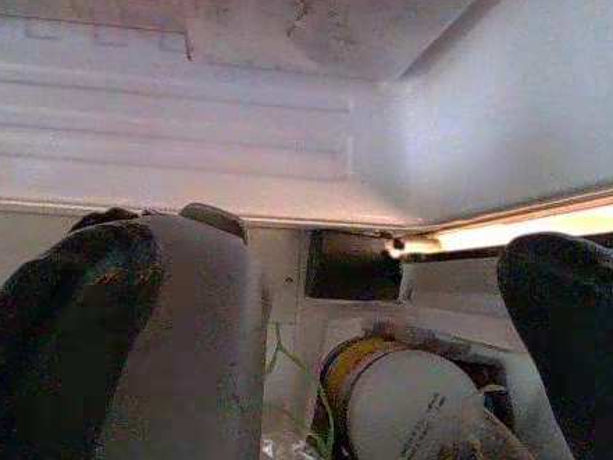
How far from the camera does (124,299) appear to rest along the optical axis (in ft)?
0.28

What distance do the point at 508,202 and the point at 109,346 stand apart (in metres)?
0.29

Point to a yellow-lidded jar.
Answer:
(402, 412)

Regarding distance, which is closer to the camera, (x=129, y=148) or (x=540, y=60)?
(x=540, y=60)

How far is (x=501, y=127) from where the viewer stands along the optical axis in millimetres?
328

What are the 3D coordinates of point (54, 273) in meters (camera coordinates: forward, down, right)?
(0.073, 0.006, -0.033)

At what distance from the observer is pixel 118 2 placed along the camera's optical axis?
345 mm

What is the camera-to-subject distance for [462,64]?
364 millimetres

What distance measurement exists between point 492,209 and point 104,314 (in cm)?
30.9

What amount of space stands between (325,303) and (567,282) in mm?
481

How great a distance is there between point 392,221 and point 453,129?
95 millimetres

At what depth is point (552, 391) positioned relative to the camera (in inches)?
3.61

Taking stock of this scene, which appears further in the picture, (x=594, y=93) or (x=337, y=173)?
(x=337, y=173)

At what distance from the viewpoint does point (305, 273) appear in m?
0.55

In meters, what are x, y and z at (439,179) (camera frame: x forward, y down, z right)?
(0.413, -0.037, 0.097)

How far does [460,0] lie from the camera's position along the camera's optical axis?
311mm

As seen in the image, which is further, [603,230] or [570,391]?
[603,230]

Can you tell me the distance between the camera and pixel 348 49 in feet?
1.25
